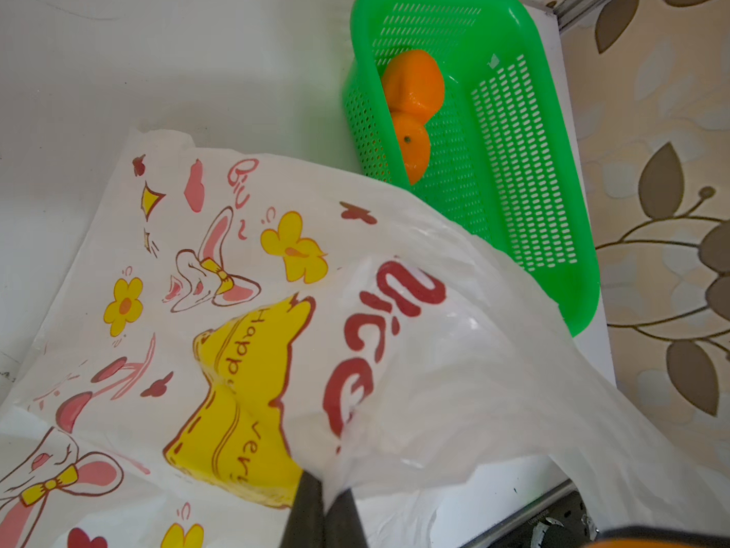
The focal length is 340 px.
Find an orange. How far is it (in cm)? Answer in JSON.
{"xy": [413, 84], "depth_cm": 37.3}
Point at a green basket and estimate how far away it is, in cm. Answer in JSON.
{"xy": [502, 183], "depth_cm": 47.4}
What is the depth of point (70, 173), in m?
0.28
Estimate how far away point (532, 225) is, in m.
0.46
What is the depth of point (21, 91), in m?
0.27
